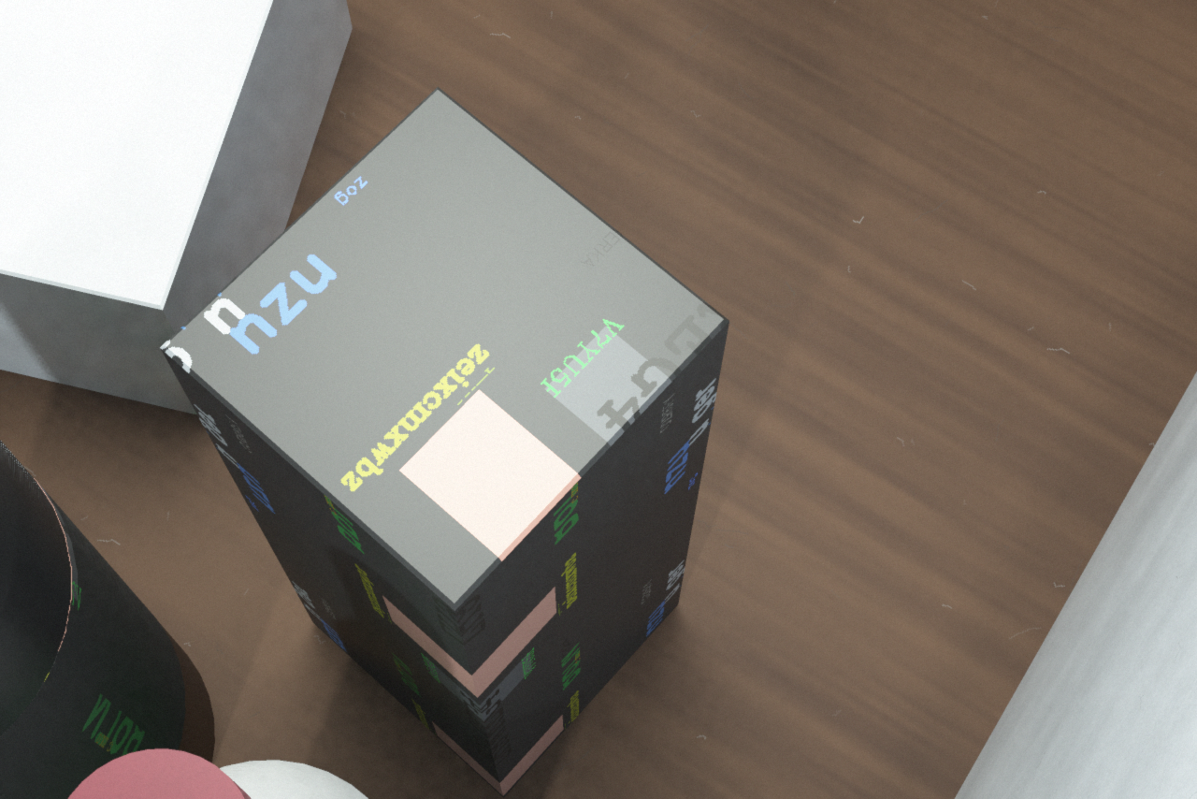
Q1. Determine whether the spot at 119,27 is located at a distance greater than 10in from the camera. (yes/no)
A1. Yes

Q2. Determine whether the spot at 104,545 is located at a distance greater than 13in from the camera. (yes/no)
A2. Yes

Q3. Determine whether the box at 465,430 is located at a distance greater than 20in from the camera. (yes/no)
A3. No

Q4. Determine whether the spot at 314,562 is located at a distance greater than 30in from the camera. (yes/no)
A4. No

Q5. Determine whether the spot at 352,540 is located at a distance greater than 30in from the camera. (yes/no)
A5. No

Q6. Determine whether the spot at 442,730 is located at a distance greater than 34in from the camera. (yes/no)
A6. No

